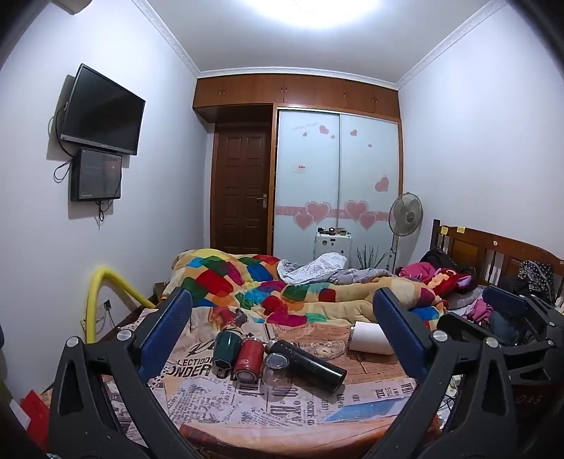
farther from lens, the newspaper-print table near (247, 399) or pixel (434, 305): pixel (434, 305)
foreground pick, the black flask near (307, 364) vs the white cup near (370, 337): black flask
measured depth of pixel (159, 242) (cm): 179.1
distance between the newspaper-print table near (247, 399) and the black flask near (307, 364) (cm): 15.7
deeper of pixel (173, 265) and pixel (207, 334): pixel (173, 265)
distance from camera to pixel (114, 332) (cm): 104.1
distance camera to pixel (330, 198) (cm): 235.5
